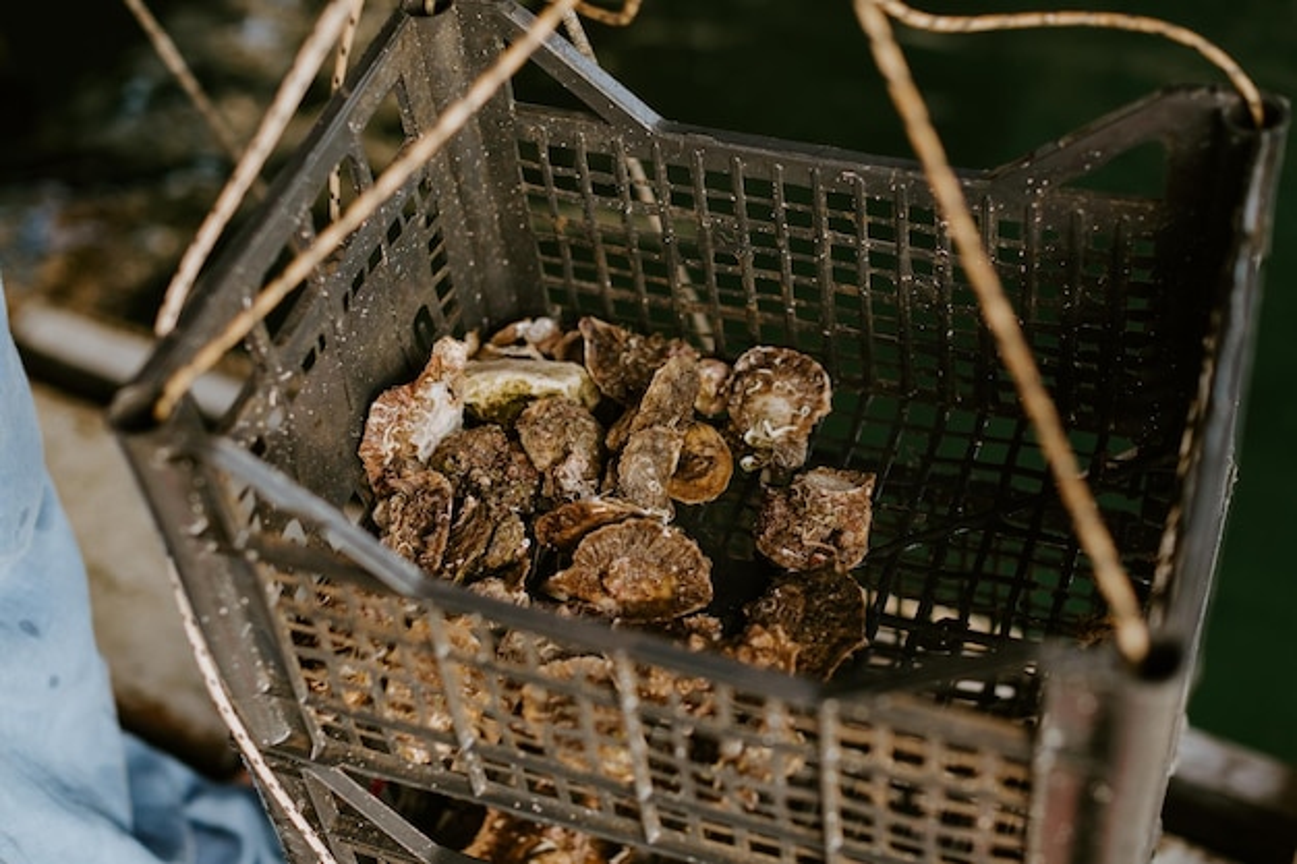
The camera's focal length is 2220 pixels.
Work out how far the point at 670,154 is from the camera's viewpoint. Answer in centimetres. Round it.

About 119cm.

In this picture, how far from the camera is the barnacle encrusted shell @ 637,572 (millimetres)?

About 1151mm.

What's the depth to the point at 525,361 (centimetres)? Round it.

About 126cm.

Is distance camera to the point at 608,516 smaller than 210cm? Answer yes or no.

Yes.

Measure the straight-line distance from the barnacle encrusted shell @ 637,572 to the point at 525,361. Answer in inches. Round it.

About 7in.

